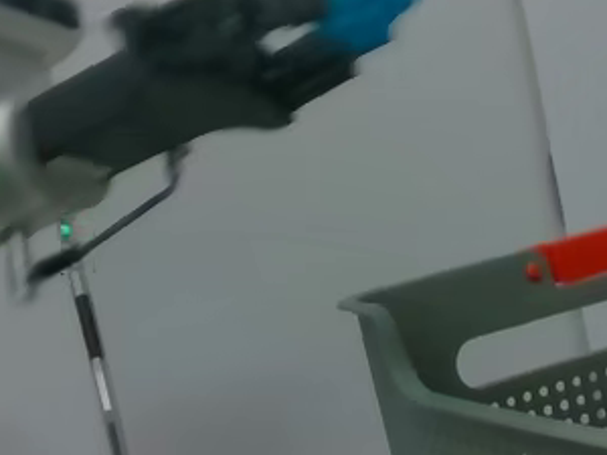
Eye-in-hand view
[request] Please report the distance between the lens and point (401,174). I need it in centimetres. Reply in plain English.
[reply] It's roughly 86.7 cm from the lens.
[request] Point (405,81) is how far from the camera, in centimetres? Reply in plain English.
[reply] Close to 86.6 cm.
[request] What's the depth of point (130,271) in this frame, in centimetres? Reply in plain English.
[reply] It's 81.5 cm away.
[request] Which is further off, point (243,334) or point (55,132)? Reply in plain English.
[reply] point (243,334)
[request] Length of the straight line joining point (110,13) and point (130,271), in centimetres? Reply in plain English.
[reply] 17.1 cm
[request] Let me check the distance from point (375,231) to point (405,81). I need it in centimetres. Reply in plain English.
[reply] approx 10.8 cm
[request] I need to know if point (110,13) is closer than 200 cm to the camera.
[reply] yes
